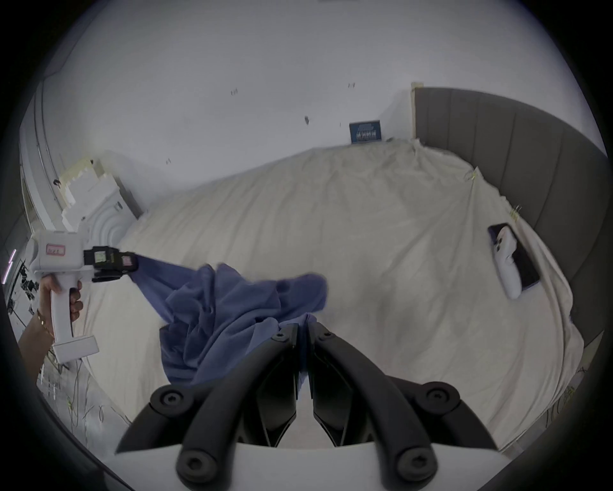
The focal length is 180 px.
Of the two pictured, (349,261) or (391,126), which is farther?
(391,126)

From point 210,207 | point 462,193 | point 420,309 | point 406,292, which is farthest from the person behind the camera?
point 210,207

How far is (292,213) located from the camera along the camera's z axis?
472 millimetres

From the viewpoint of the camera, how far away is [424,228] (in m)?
0.317

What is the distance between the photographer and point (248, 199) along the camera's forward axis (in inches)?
24.00

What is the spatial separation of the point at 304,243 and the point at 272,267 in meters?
0.083

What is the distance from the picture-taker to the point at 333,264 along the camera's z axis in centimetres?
32.3

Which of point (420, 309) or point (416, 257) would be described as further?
point (416, 257)

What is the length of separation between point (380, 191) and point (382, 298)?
306 millimetres

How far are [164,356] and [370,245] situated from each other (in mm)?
438

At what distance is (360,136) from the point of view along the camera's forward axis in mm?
865

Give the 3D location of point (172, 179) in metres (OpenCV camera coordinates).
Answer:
(-0.978, -0.485, 1.035)

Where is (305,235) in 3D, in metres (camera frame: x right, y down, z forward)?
(-0.002, -0.024, 0.398)

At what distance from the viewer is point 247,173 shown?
874 millimetres

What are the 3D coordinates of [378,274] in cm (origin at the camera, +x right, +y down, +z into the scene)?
(11.9, 4.7, 28.5)

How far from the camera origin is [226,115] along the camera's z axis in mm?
785

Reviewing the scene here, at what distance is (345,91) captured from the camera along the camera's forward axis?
2.290ft

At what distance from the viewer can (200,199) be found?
0.794 meters

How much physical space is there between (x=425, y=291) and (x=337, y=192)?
1.143 ft

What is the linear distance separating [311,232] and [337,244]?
2.80 inches

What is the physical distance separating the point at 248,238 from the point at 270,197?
198mm

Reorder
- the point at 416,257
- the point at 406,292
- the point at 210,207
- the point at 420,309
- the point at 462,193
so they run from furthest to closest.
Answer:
the point at 210,207 > the point at 462,193 > the point at 416,257 > the point at 406,292 > the point at 420,309

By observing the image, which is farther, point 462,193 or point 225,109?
point 225,109
